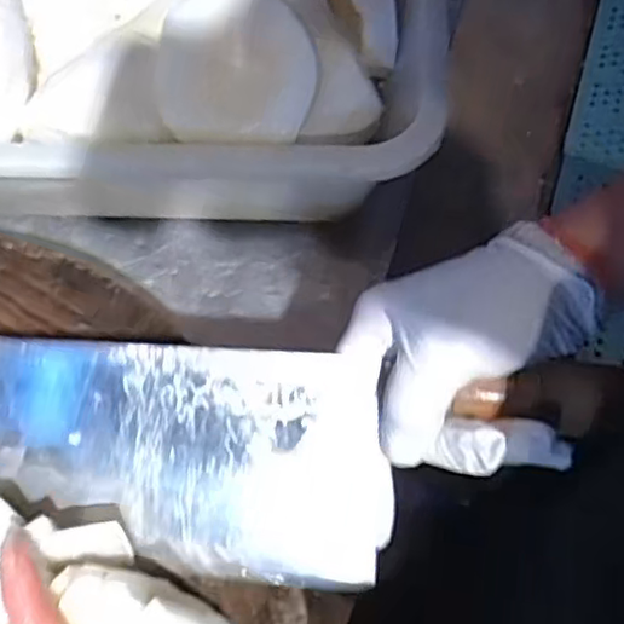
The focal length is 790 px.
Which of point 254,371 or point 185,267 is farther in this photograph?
point 185,267

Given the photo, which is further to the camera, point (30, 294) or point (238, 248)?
point (238, 248)

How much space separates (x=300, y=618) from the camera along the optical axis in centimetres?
35.1

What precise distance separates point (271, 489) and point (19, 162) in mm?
211

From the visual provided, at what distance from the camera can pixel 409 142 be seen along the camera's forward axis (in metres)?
0.413

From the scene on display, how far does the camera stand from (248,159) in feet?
1.353

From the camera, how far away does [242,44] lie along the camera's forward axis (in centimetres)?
40.2

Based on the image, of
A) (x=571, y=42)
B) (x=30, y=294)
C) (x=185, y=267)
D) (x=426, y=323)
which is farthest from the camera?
(x=571, y=42)

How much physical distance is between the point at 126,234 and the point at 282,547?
261 millimetres

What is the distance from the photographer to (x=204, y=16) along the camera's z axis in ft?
1.312

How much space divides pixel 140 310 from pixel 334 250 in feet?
0.570

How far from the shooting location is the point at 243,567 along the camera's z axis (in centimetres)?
35.5

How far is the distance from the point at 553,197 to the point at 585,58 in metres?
0.283

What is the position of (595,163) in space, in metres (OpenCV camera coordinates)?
(0.477, -0.255, 1.378)

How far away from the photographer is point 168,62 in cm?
40.6

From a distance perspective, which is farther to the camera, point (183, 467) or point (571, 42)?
point (571, 42)

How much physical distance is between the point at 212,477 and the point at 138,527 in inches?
1.57

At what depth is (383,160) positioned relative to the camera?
1.350 ft

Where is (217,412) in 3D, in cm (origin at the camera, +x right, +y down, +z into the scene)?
(-4.4, 4.5, 35.5)

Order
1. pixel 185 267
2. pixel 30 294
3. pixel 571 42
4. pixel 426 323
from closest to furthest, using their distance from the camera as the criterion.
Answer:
pixel 426 323 < pixel 30 294 < pixel 185 267 < pixel 571 42

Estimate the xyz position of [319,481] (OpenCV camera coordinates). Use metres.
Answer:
(0.002, 0.075, 0.357)

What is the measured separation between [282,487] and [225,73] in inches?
8.40

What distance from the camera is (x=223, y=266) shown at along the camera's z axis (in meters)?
0.525
